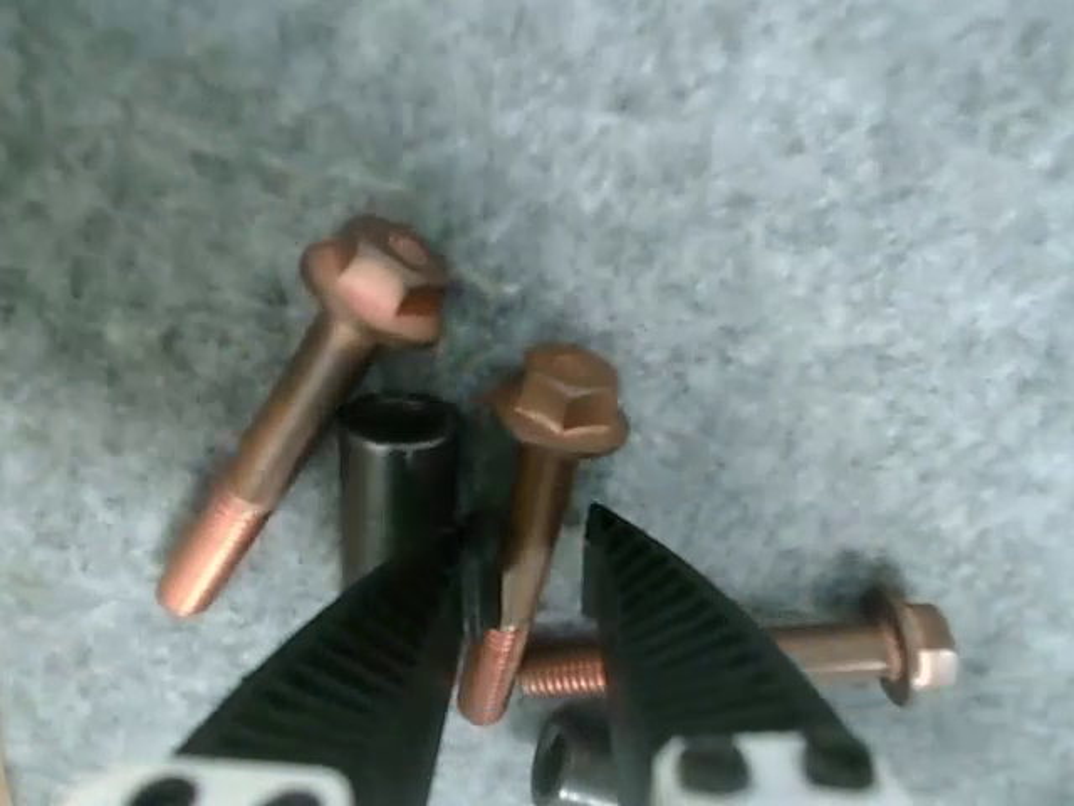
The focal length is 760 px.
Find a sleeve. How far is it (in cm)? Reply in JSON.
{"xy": [398, 479], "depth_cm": 10.7}
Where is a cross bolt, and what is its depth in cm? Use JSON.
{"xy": [834, 650], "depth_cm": 13.2}
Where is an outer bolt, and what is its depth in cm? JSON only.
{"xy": [304, 437], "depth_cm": 11.1}
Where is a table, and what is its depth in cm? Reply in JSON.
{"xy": [806, 252], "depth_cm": 11.2}
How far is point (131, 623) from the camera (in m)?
0.135
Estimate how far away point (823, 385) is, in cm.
12.2
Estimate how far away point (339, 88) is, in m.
0.100
